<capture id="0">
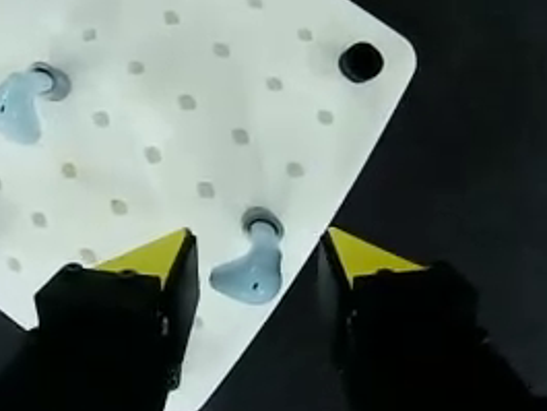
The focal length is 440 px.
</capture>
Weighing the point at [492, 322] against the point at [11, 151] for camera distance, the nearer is the point at [11, 151].
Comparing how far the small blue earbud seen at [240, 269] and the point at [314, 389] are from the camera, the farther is the point at [314, 389].
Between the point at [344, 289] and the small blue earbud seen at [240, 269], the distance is 27 mm.
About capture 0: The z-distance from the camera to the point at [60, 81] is 118 mm.
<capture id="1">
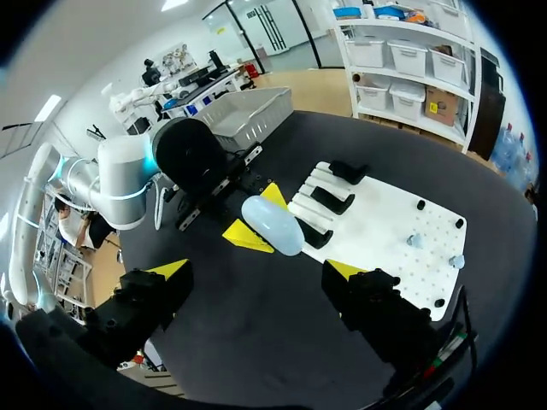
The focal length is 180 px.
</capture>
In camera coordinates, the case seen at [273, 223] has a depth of 120 mm.
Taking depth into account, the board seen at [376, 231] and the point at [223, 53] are 5497 mm apart.
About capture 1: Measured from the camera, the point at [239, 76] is 3413 mm away.
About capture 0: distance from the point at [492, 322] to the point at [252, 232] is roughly 113 mm
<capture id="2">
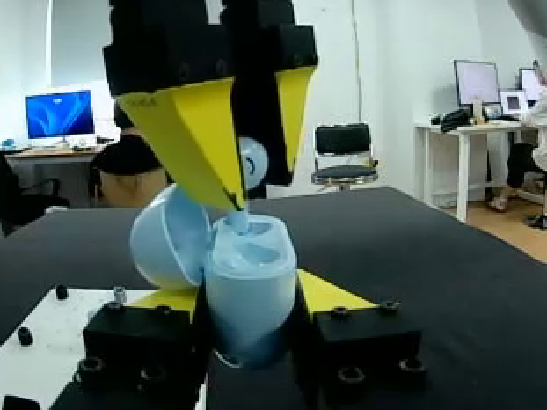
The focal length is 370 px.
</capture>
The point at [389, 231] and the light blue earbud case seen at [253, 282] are 415 mm apart.
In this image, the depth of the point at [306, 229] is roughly 514 mm.
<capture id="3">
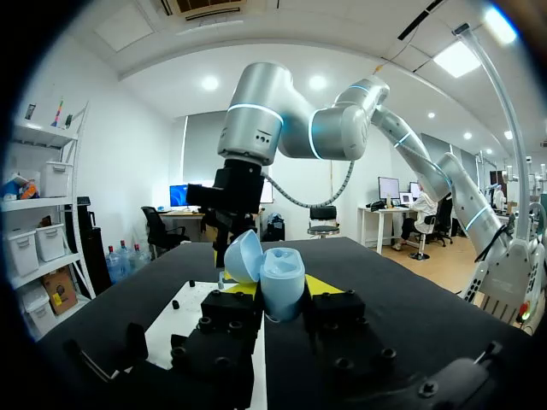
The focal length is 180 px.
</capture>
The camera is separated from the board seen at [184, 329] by 171 mm.
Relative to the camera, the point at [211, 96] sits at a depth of 2177 mm.
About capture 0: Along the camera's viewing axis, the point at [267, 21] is 131 mm out.
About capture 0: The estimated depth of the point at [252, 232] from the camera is 125 mm.
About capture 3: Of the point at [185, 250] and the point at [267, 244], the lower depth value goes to the point at [185, 250].
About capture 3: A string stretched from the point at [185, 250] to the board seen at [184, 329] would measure 433 mm.
